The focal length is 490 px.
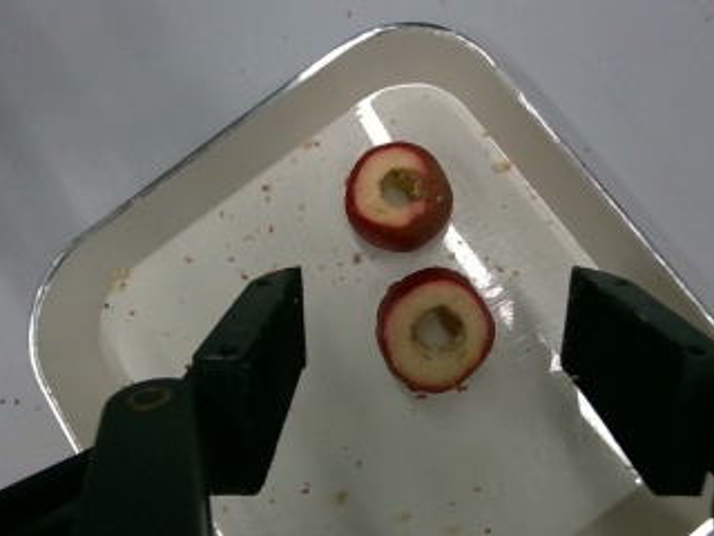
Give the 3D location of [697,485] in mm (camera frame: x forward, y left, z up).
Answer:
(65, -49, -31)

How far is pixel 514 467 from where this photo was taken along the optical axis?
12.7 centimetres

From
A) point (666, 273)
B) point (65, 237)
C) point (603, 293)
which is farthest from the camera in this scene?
point (65, 237)

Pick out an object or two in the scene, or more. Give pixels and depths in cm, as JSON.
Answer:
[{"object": "shallow metal tray", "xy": [65, 291], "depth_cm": 14.4}]

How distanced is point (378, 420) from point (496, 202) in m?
0.071

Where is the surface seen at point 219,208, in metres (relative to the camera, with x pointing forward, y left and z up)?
(0.153, 0.042, 0.018)

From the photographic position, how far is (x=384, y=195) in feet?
0.422

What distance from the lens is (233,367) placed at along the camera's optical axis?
0.069 metres

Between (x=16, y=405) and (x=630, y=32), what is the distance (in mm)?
222

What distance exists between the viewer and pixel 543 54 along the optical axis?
145 millimetres

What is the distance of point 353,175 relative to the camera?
12.8 cm

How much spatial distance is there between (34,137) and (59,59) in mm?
29

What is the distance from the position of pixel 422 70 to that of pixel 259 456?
11.6 cm

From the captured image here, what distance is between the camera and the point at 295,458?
13.7 centimetres

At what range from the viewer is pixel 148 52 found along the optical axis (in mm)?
170

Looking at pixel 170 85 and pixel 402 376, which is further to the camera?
pixel 170 85

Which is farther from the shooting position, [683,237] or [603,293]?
[683,237]

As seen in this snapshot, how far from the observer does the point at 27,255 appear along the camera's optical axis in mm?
166
